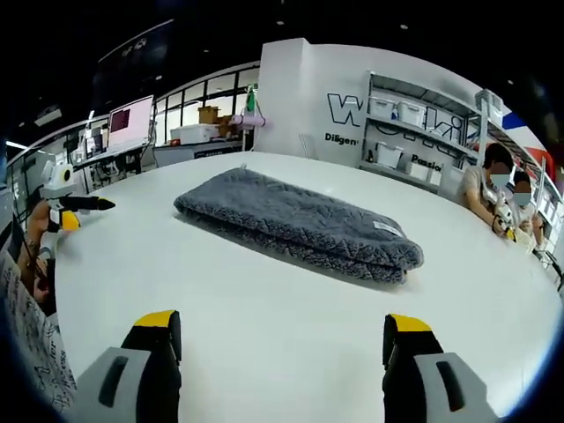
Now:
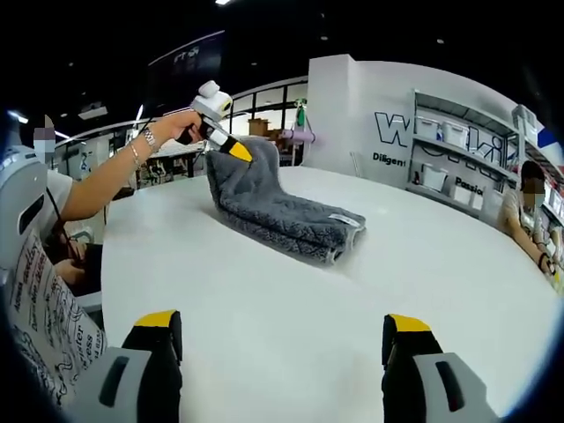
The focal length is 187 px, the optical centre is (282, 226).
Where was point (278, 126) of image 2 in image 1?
[229, 112]
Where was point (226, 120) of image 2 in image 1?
[177, 110]
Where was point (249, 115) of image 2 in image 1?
[200, 104]
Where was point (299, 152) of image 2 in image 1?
[249, 137]
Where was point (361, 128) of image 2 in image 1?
[313, 110]
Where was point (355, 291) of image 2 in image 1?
[290, 281]
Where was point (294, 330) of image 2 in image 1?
[222, 329]
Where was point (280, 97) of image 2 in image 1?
[231, 83]
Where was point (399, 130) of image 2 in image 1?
[352, 111]
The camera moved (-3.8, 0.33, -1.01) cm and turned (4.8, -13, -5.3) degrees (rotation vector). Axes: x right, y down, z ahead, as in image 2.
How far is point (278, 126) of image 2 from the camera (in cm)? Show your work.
In image 1: (229, 112)
Lens distortion: too large to triangulate
Estimated depth ≈ 378.9 cm
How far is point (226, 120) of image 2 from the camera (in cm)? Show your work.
In image 1: (177, 110)
Lens distortion: too large to triangulate
Estimated depth ≈ 499.4 cm
